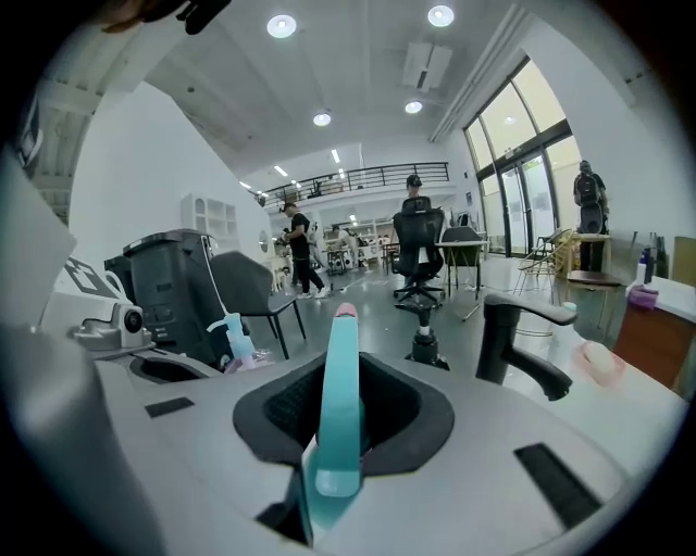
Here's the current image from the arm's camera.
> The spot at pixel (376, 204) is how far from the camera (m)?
5.43 meters
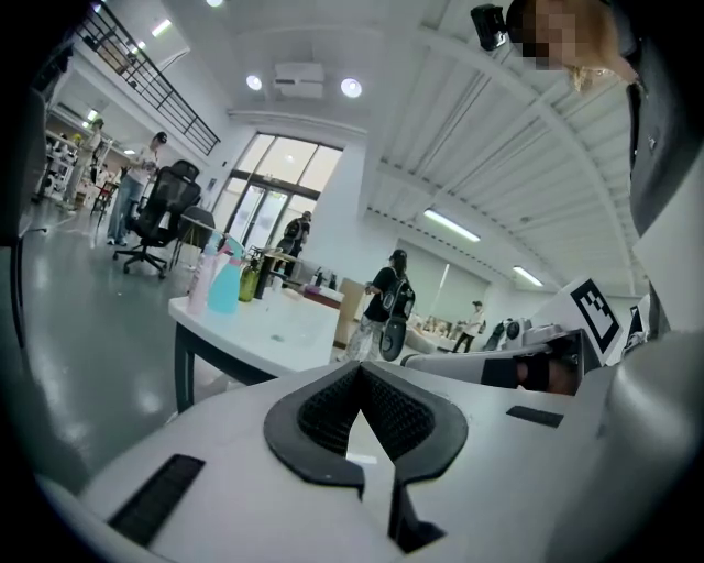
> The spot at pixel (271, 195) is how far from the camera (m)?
4.27 meters
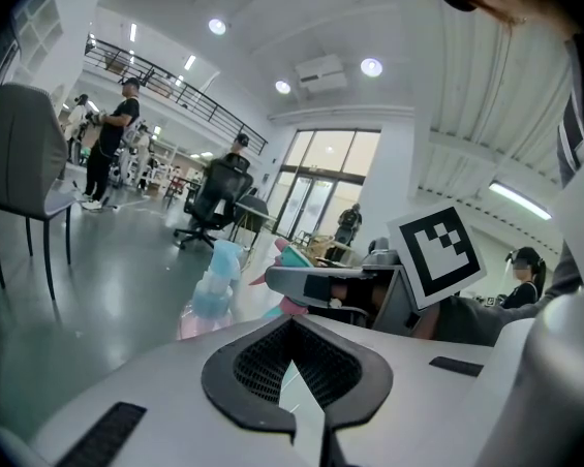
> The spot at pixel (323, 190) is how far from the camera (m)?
4.73 meters
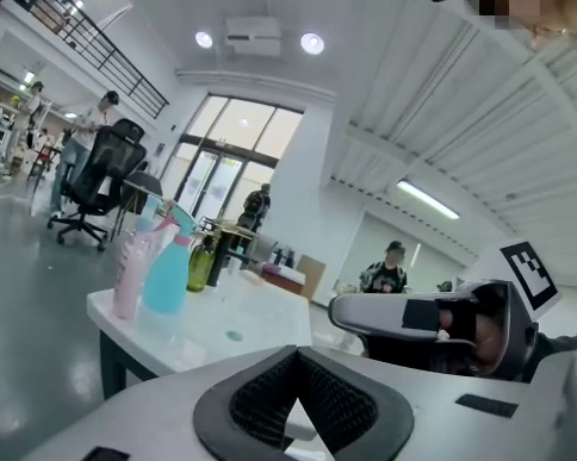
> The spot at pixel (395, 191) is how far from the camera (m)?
3.37 meters
